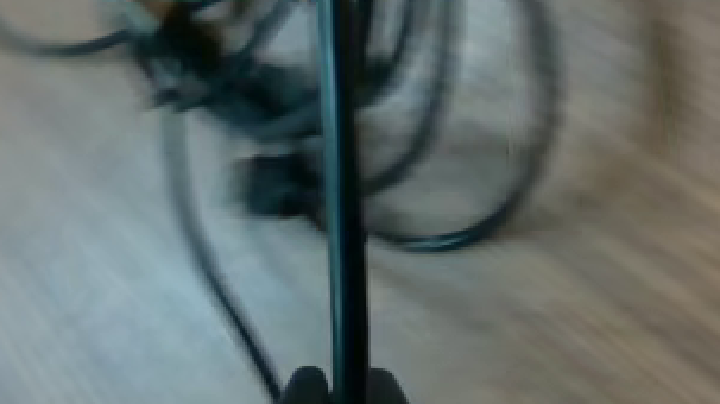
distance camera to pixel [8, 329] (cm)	24.6
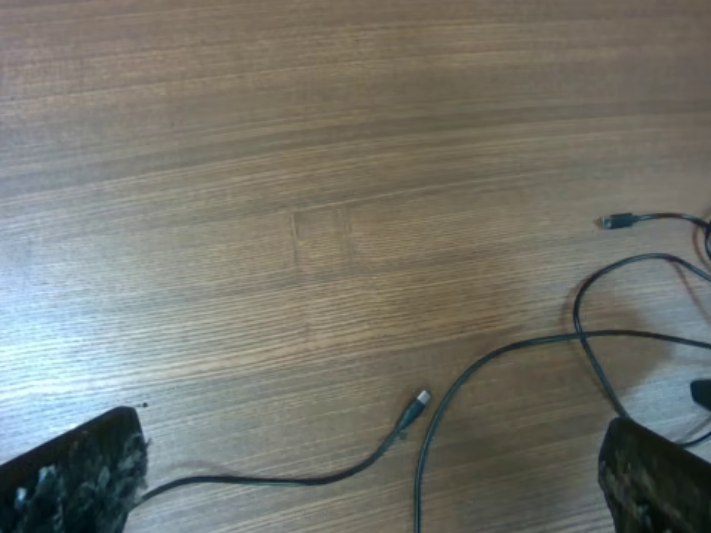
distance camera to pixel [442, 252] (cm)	33.5
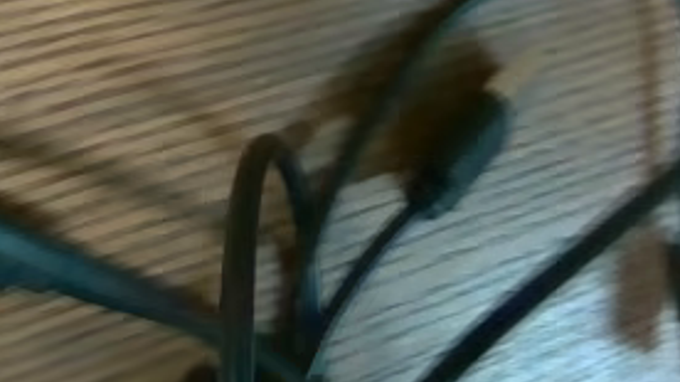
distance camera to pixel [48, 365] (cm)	11.6
